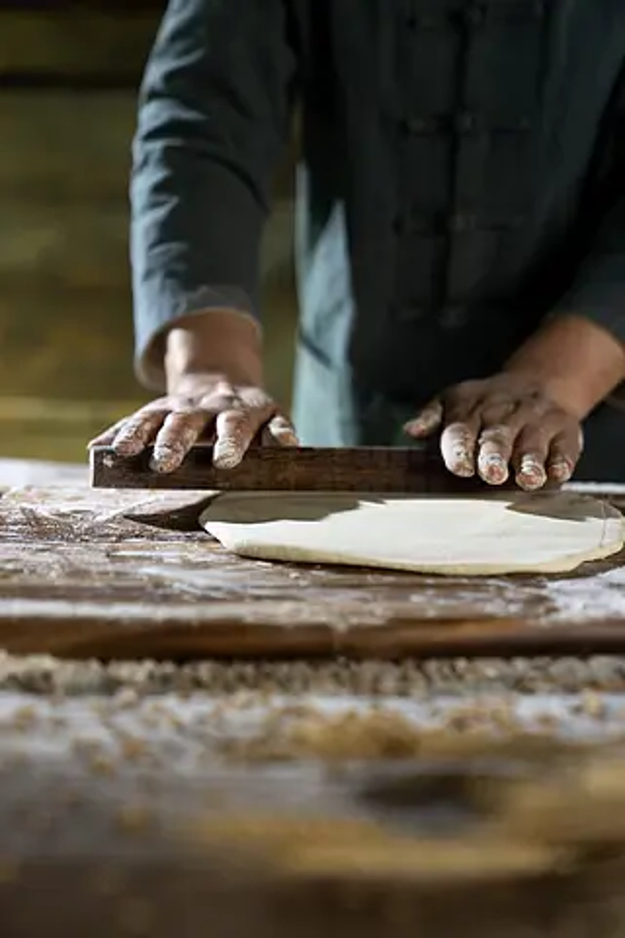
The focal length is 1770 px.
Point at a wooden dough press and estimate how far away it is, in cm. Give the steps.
Position in the image: (293, 471)
Edges: (94, 471), (512, 479)
Size in pixels = √((512 - 94)² + (479 - 471)²) = 418 px
Real size ≈ 28.0 cm
Depth = focal length × real size / size in pixels = 1770 × 28.0 / 418 = 118.6 cm
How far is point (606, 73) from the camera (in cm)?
140.7
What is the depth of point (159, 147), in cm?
142.2
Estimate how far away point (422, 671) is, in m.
0.866
